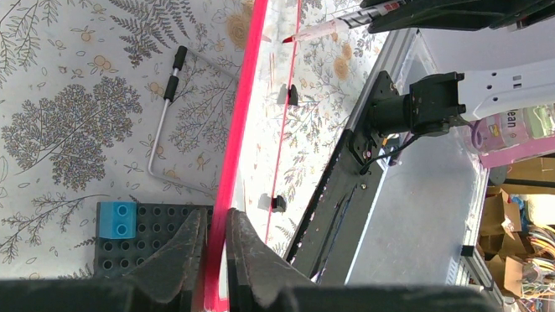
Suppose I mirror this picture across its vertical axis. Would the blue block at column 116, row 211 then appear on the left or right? Right.
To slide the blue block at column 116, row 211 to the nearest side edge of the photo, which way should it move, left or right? Left.
